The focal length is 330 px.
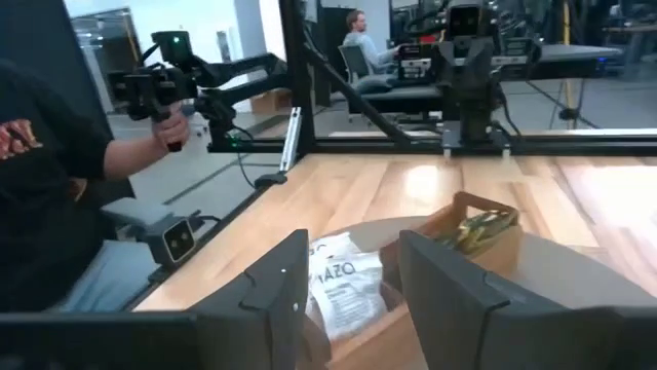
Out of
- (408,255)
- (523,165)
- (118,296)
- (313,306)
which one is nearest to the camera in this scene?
(408,255)

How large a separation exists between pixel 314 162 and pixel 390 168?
0.17m

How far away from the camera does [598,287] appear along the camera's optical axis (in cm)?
30.8

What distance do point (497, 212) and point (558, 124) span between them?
113.0 centimetres

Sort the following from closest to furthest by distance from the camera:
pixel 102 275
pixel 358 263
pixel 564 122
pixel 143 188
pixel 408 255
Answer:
pixel 408 255 < pixel 358 263 < pixel 102 275 < pixel 564 122 < pixel 143 188

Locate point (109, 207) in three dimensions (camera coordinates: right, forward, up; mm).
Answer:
(-669, 1024, -62)

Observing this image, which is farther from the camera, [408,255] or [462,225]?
[462,225]

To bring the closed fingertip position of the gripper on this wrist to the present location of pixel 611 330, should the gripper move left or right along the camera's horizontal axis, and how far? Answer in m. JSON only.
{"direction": "right", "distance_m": 0.022}

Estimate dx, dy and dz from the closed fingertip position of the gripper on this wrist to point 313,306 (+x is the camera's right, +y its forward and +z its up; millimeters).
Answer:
(-19, 117, -63)

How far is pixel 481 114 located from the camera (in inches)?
25.01

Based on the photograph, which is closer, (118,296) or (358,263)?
(358,263)

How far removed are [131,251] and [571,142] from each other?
0.99m

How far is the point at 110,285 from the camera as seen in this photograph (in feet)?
2.31

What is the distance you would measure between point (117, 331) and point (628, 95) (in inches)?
241.54

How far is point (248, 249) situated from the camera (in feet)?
1.41

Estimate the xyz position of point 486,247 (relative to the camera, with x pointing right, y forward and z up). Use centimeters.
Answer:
(14.4, 29.8, -5.4)

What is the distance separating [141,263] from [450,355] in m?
0.83

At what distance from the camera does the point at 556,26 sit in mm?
1252

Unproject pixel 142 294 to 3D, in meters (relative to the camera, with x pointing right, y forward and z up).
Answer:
(-0.203, 0.366, -0.119)

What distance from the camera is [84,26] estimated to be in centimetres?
407.1

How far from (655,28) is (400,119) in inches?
217.37

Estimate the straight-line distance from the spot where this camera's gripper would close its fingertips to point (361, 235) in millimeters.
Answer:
326

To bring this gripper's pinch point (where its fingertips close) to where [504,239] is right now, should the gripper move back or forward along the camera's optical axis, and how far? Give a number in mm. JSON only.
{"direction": "forward", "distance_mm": 201}

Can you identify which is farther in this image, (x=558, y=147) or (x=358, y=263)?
(x=558, y=147)

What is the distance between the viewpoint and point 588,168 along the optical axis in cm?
55.4

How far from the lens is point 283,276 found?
0.232ft

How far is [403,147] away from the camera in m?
0.70
